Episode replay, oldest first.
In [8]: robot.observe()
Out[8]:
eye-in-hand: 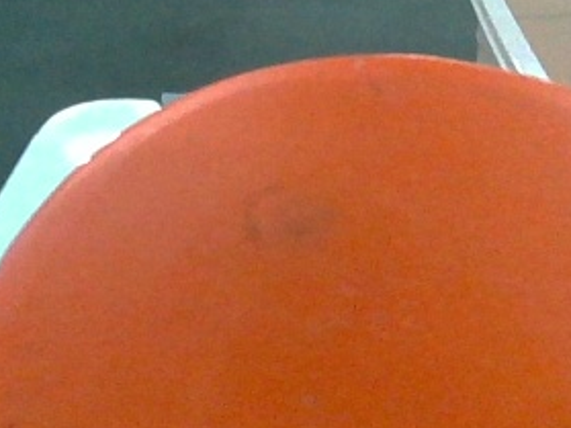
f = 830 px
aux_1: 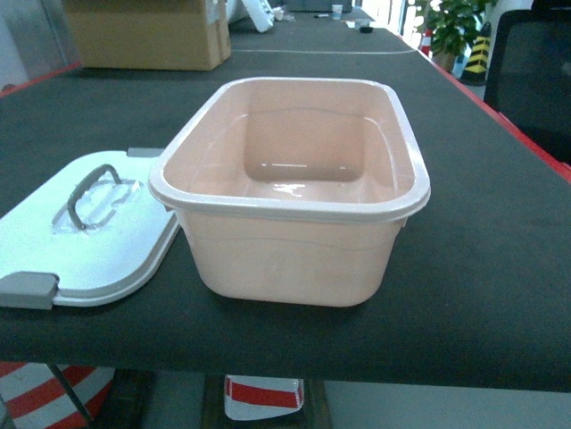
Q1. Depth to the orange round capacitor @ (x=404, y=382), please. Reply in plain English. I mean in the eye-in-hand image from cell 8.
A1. 2.7 in from the camera.

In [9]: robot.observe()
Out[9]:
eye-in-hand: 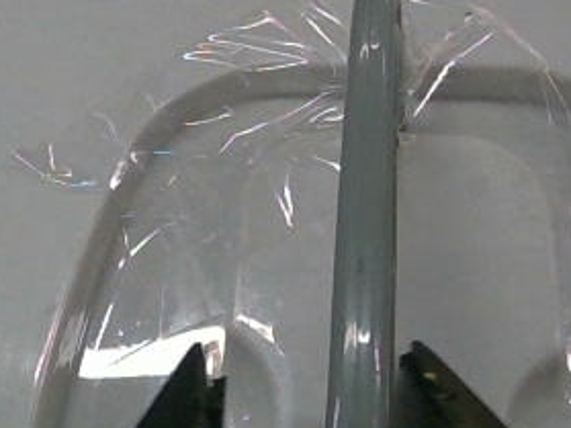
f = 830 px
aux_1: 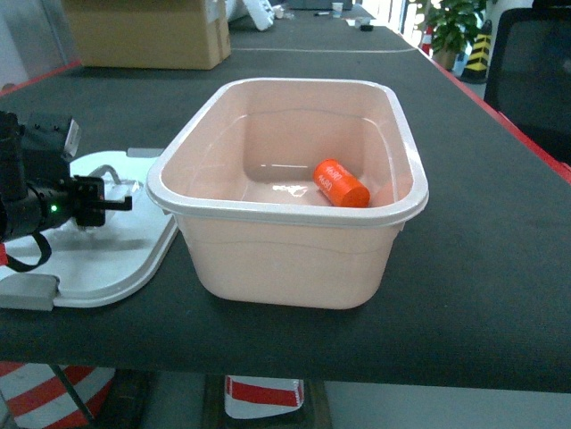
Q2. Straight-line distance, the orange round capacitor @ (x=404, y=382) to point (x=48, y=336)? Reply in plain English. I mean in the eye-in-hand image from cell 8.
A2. Close to 1.2 in.

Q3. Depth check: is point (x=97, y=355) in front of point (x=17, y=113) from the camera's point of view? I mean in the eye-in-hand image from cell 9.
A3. yep

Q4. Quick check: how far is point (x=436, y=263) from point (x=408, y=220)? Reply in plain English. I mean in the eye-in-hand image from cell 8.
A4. I'd say 0.2 in.

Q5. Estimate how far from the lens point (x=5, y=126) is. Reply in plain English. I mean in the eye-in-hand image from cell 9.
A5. I'd estimate 5.8 in.

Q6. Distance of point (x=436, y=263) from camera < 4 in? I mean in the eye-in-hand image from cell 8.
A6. yep

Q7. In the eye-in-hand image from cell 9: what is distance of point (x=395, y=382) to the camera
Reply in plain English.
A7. 3.4 in, roughly.

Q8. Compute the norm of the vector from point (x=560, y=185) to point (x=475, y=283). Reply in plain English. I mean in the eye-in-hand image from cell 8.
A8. Roughly 0.6 in.

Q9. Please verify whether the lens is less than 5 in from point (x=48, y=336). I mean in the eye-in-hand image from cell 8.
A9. yep

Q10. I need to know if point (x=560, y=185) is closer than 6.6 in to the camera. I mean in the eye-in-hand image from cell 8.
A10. yep

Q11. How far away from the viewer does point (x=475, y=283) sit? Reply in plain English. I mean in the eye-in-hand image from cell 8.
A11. It's 2.8 in away.

